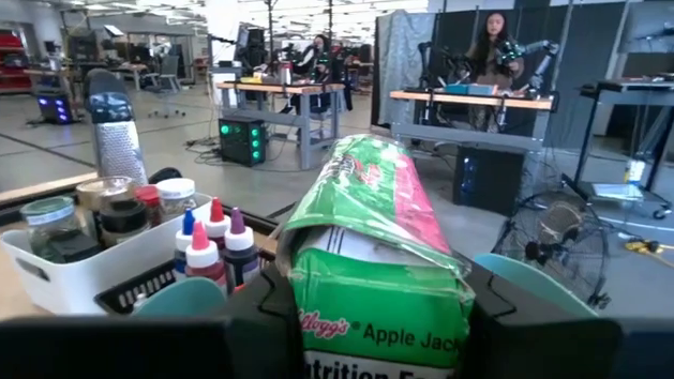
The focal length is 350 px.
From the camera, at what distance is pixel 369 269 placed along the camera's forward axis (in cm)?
6.7

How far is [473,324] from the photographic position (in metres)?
0.07

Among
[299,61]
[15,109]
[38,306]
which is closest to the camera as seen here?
[38,306]

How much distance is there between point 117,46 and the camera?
5.22 metres

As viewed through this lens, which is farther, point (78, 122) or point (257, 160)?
point (78, 122)

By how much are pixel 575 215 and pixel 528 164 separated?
4.233ft

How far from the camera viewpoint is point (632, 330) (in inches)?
1.41

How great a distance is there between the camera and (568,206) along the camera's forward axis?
1437mm

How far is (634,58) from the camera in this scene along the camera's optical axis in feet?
9.03

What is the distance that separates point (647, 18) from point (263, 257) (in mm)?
3989

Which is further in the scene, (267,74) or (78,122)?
(78,122)

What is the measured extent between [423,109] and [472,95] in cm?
49.1

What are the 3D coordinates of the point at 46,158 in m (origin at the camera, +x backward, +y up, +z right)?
(-3.577, 0.317, -3.021)

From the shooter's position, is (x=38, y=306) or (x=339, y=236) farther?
(x=38, y=306)

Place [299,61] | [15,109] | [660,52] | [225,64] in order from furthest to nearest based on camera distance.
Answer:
[15,109] > [225,64] > [299,61] > [660,52]

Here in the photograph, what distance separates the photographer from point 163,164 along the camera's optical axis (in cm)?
378.3

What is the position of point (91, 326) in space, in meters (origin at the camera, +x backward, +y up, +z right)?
(-0.034, -0.014, -0.024)

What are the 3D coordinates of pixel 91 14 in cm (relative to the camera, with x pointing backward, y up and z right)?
(-493.9, 252.7, -353.9)

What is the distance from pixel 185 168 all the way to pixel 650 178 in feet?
13.93

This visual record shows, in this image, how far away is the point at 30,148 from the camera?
3963 millimetres

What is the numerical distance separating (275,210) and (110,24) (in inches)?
177.44

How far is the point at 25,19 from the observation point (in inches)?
186.99

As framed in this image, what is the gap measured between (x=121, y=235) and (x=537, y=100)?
282.4 cm
